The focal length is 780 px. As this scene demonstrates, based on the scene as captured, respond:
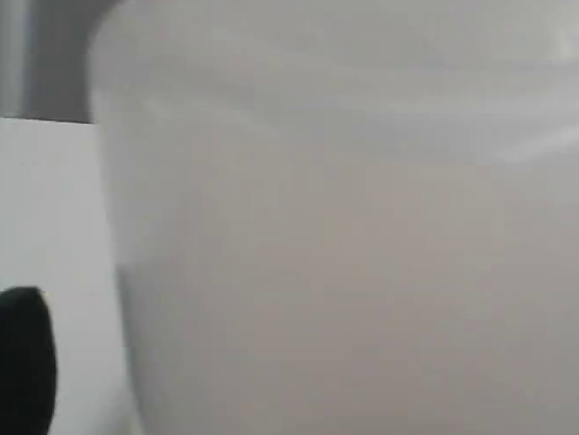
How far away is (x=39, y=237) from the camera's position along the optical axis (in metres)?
0.322

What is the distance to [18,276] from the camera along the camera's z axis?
29.7cm

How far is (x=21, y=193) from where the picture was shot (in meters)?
0.353

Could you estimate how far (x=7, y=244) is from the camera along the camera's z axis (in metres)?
0.316

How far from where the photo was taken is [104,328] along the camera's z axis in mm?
272

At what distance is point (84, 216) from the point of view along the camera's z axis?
1.105 ft

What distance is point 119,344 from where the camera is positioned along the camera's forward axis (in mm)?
265

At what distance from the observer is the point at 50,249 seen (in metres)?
0.313

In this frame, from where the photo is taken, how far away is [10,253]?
12.25 inches
